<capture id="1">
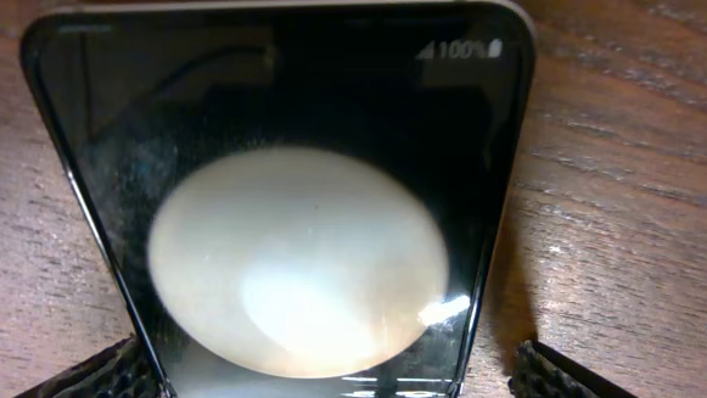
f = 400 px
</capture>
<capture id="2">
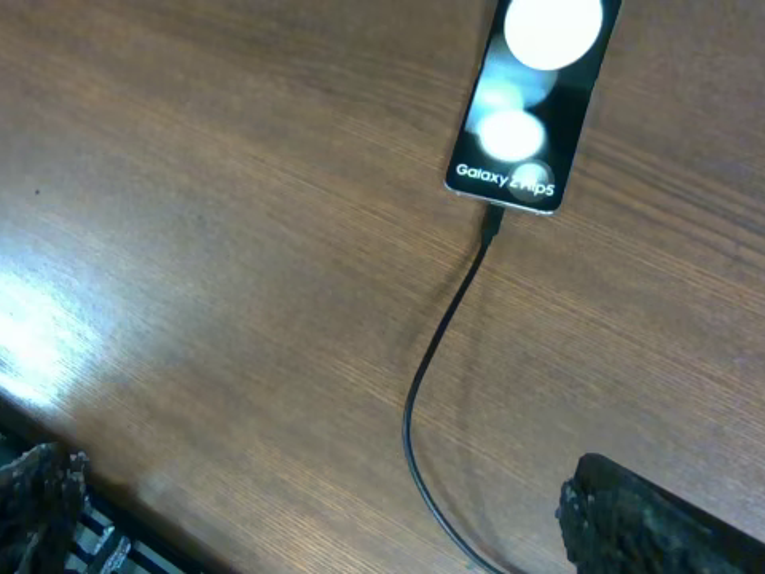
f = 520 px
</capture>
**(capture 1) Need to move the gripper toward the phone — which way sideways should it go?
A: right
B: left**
B: left

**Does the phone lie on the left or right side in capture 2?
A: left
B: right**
B: right

